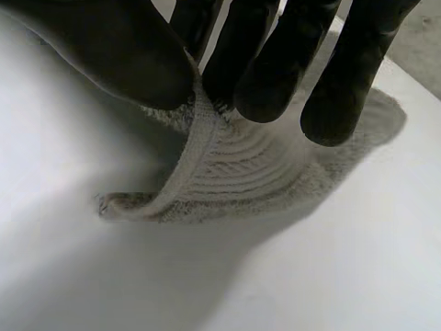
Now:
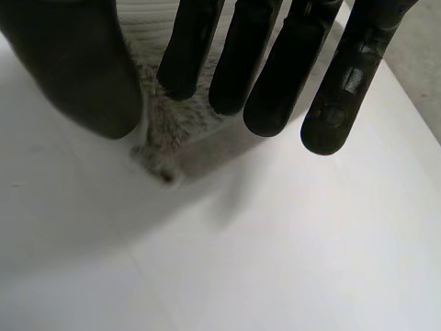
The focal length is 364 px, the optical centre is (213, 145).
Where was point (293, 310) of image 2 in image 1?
out of view
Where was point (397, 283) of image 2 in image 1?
out of view
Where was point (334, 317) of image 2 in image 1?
out of view
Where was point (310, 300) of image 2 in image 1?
out of view
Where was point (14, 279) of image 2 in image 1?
out of view
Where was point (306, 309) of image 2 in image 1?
out of view
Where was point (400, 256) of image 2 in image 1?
out of view
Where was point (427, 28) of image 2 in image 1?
out of view
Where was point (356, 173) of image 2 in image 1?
out of view
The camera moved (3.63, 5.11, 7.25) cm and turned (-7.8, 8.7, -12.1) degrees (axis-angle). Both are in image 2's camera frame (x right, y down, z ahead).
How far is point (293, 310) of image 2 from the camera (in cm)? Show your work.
In image 1: out of view, so can't triangulate
Estimated depth ~ 16.5 cm
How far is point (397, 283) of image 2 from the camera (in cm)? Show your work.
In image 1: out of view, so can't triangulate
Estimated depth ~ 24.2 cm
